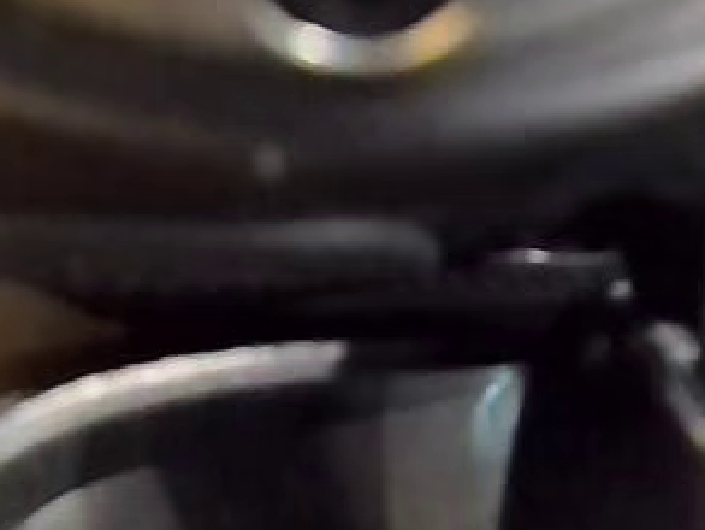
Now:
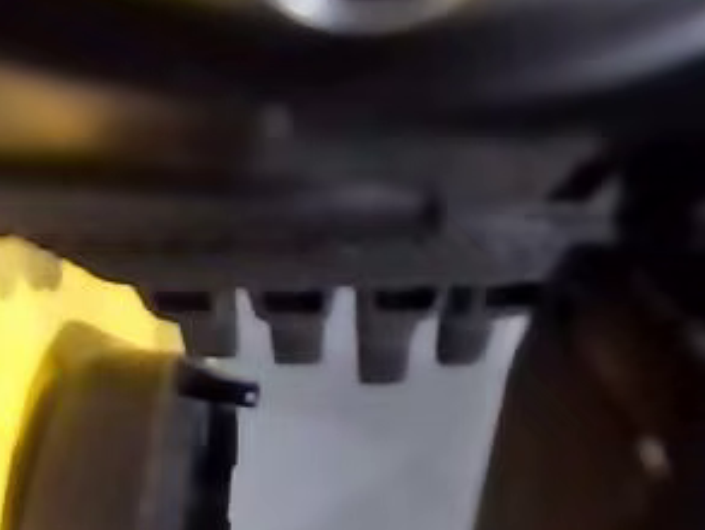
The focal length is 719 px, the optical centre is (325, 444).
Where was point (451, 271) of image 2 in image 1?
on the gripper
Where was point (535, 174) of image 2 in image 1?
on the gripper
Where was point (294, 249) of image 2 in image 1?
on the gripper
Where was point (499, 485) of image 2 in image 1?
on the gripper
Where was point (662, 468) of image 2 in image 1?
on the gripper
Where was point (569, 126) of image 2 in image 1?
on the gripper
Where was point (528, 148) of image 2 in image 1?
on the gripper
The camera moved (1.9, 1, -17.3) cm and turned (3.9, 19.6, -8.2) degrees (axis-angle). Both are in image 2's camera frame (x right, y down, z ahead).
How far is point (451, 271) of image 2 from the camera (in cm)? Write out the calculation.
Match in image 1: it moves with the camera, so can't triangulate
Depth by eye ≈ 7.0 cm
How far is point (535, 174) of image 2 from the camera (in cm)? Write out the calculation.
Match in image 1: it moves with the camera, so can't triangulate
Depth by eye ≈ 5.1 cm
